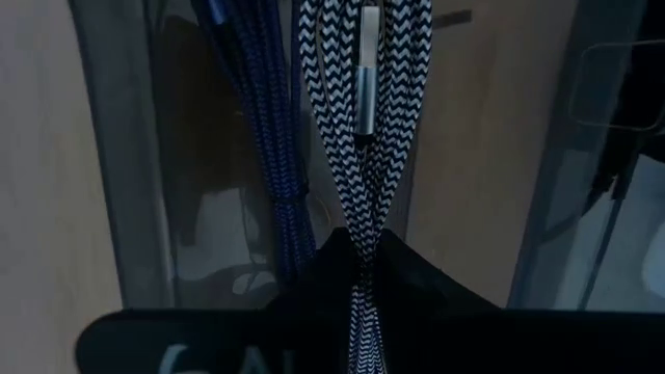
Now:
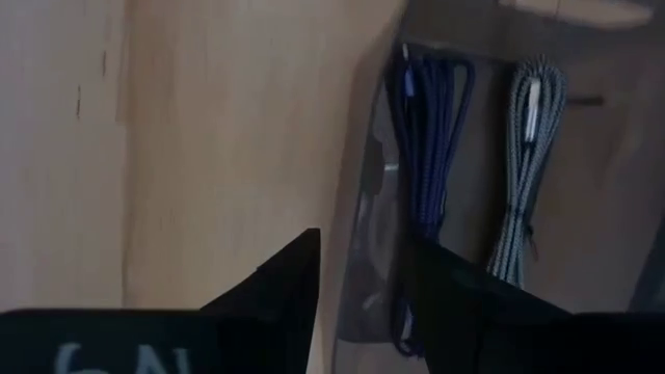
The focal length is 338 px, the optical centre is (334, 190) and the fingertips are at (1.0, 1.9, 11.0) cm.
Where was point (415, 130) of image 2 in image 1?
[240, 70]
